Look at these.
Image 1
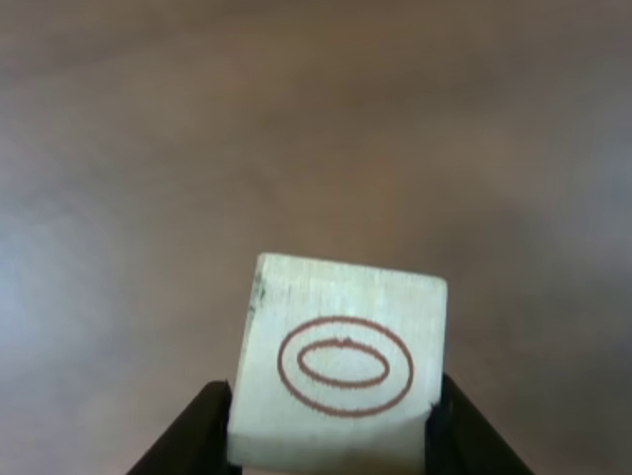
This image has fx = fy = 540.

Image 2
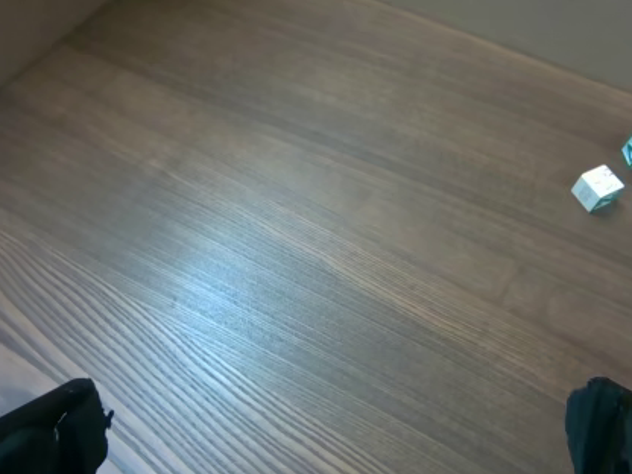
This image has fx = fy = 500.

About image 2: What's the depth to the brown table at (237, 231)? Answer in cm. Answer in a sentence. Along the camera's viewing axis, the brown table at (237, 231) is 50.1 centimeters out.
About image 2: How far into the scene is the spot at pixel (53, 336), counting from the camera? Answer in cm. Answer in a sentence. The z-distance from the camera to the spot at pixel (53, 336) is 46.1 centimeters.
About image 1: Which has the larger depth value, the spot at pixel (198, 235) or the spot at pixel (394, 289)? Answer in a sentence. Given the spot at pixel (198, 235) and the spot at pixel (394, 289), the farther one from the lens is the spot at pixel (198, 235).
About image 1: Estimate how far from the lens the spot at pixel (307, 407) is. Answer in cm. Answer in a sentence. In camera coordinates, the spot at pixel (307, 407) has a depth of 9.1 centimeters.
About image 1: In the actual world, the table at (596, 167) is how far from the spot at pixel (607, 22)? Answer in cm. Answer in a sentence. The real-world distance between the table at (596, 167) and the spot at pixel (607, 22) is approximately 5.8 centimeters.
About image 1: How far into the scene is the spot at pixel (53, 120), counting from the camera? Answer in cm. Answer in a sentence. The spot at pixel (53, 120) appears at a camera distance of 19.5 centimeters.
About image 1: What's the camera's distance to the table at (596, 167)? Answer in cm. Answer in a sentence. The camera sees the table at (596, 167) at a depth of 20.6 centimeters.
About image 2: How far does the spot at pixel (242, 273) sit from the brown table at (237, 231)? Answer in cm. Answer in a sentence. Measured in 3D, the distance from the brown table at (237, 231) to the spot at pixel (242, 273) is 4.8 centimeters.
